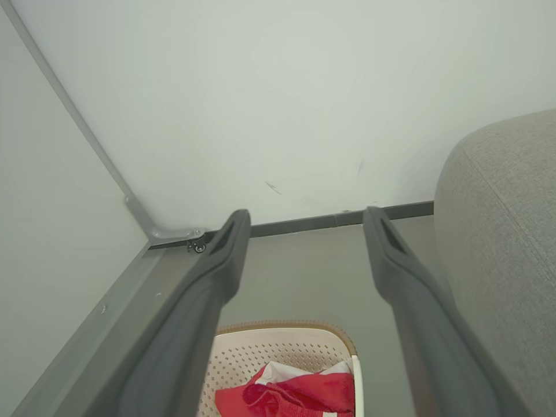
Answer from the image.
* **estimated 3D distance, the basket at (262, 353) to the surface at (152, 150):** 66.4 centimetres
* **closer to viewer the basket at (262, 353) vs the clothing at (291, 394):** the clothing
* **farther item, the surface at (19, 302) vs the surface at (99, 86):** the surface at (99, 86)
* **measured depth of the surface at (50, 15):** 70.8 centimetres
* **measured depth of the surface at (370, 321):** 60.4 centimetres
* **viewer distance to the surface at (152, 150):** 87.8 centimetres
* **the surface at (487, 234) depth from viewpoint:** 30.7 centimetres
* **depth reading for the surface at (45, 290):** 69.9 centimetres
